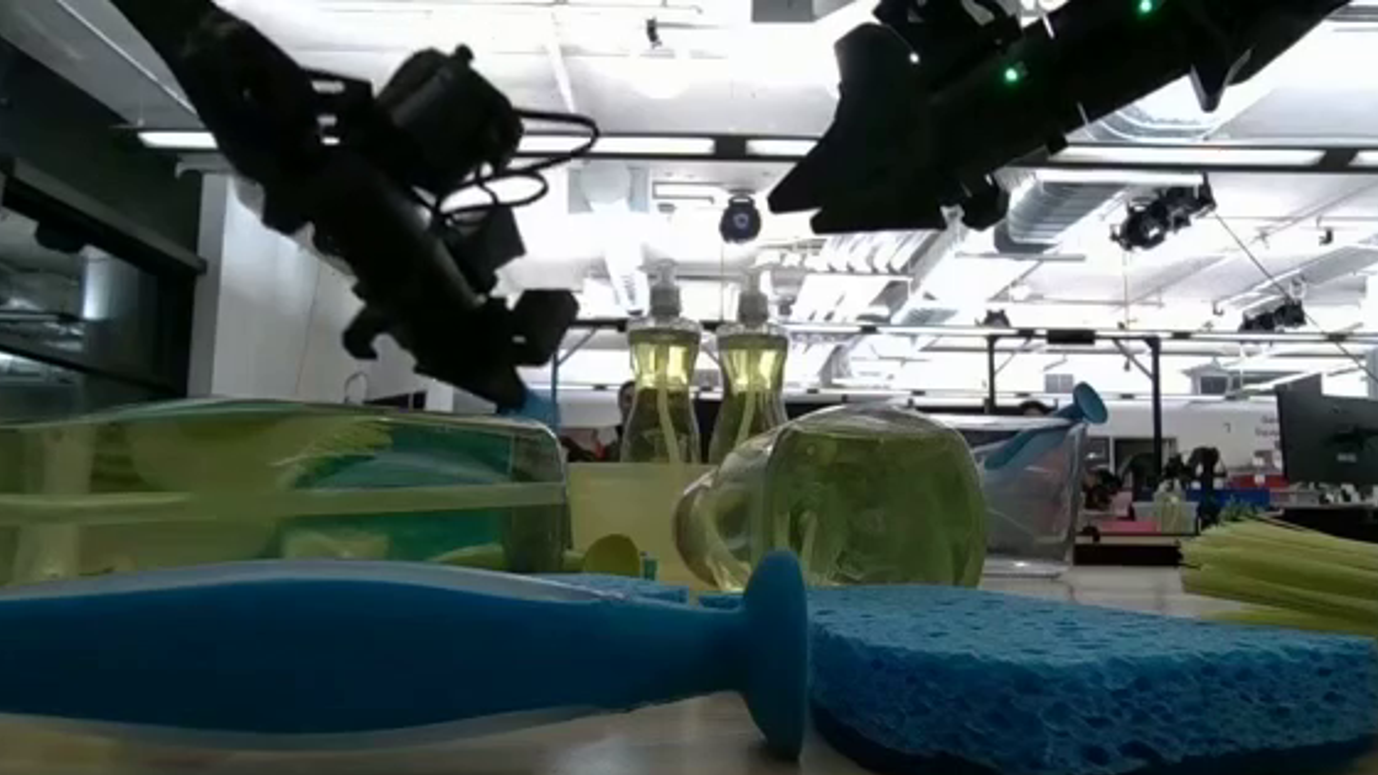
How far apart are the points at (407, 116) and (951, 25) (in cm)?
30.0
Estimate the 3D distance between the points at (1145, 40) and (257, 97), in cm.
43.8
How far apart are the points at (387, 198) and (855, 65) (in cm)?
26.8
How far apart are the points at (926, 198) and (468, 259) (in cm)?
28.7
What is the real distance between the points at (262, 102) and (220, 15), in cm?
6.3
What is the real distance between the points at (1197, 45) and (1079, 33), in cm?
4.9
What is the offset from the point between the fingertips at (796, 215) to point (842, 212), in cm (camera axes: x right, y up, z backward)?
3.0, 0.5, -1.4
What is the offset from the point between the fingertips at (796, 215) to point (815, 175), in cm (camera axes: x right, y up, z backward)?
0.4, 0.6, 5.1
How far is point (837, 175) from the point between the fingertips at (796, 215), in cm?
6.1
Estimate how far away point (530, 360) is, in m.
0.490
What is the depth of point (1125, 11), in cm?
35.7
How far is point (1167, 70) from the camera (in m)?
0.365
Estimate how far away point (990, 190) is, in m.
0.468
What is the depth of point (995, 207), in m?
0.484
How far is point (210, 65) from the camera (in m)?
0.428
